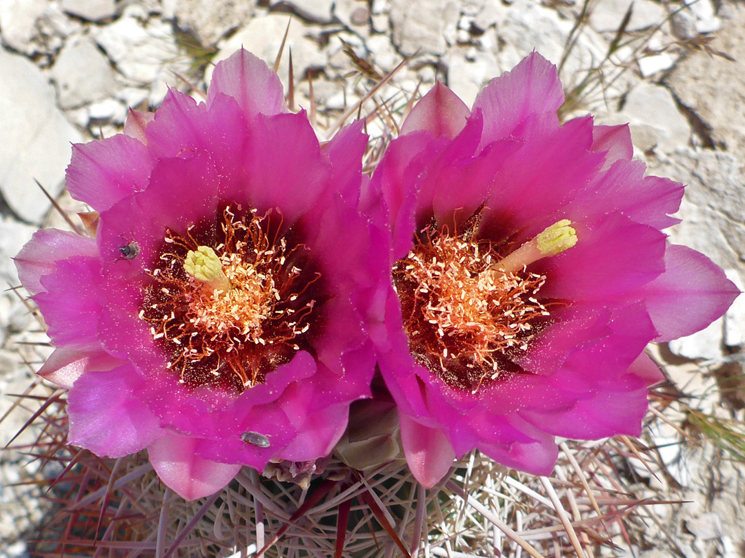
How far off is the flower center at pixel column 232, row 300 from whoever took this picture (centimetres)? 16.1 centimetres
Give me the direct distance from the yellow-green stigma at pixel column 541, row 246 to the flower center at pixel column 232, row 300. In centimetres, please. 5.2 centimetres
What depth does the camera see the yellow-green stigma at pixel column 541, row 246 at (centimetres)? 15.4 centimetres
